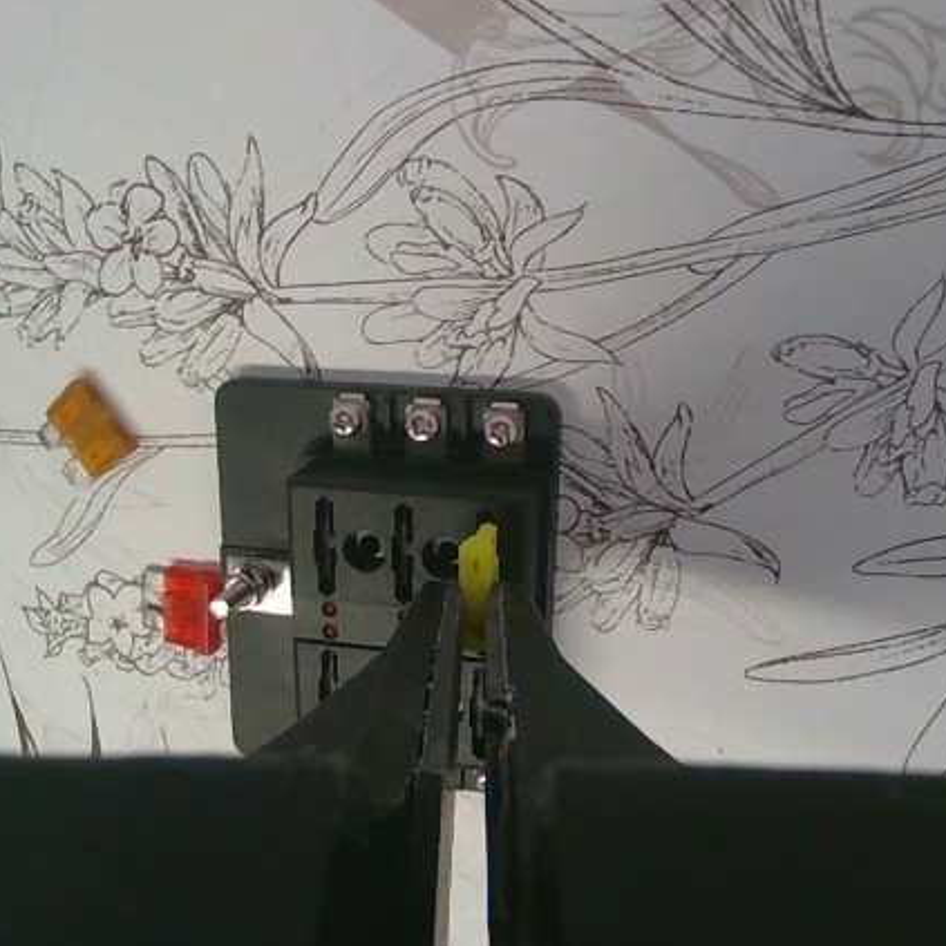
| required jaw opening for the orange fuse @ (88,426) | 0.020 meters |
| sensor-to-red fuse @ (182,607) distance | 0.196 meters |
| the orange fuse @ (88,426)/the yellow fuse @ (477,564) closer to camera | The yellow fuse |
